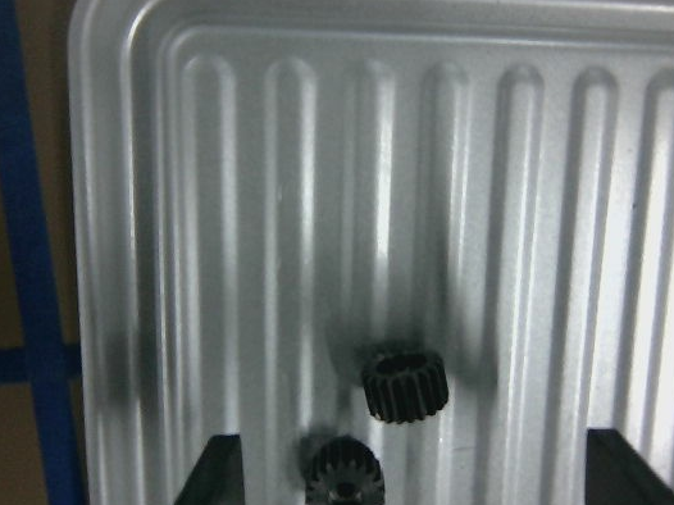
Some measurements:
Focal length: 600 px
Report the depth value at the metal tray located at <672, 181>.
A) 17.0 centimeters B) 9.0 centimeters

A) 17.0 centimeters

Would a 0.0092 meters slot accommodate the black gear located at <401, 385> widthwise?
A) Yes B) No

B) No

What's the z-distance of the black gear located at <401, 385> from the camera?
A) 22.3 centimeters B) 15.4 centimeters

B) 15.4 centimeters

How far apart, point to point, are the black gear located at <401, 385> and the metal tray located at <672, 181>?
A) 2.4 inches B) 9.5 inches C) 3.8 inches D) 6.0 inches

C) 3.8 inches

